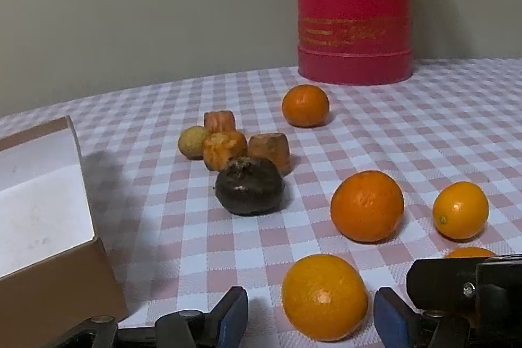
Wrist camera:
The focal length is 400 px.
**Which way should the mandarin at (368,206) slide to get farther from the centre of the photo, left or right?**
right

**To push the dark round fruit at (250,184) away from the mandarin at (368,206), should I put my hand on the left or right side of the dark round fruit at (250,184), as seen from the camera?**
right

